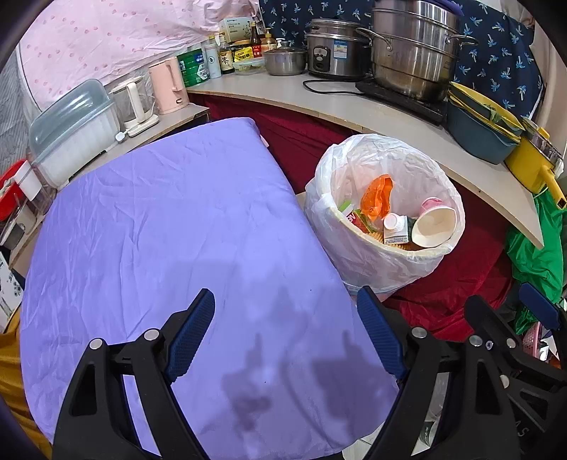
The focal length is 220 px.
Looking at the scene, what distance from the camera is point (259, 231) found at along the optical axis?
29.3cm

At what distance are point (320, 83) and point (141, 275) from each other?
29.94 inches

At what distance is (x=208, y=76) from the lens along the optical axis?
830 mm

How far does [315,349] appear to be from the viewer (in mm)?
198

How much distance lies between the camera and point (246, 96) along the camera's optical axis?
580mm

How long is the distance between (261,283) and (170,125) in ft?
2.29

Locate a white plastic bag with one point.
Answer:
[358, 244]

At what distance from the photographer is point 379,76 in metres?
0.48

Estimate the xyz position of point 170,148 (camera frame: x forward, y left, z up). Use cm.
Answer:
(45.5, 28.0, 20.0)

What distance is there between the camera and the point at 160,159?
1.404ft

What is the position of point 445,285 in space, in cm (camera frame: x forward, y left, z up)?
(53.5, -50.7, -17.4)

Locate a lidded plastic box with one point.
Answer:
[71, 134]

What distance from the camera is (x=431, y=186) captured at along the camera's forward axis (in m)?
0.34

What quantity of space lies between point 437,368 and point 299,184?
0.81m

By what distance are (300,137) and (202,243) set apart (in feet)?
1.61

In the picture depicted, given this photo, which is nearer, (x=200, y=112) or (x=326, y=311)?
(x=326, y=311)

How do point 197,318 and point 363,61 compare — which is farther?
point 363,61

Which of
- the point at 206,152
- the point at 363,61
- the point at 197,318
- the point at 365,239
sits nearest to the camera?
the point at 197,318

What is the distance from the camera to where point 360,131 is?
0.41m

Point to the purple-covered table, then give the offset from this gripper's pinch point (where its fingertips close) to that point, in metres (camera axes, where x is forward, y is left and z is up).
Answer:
(160,230), offset (0.166, 0.191, 0.034)
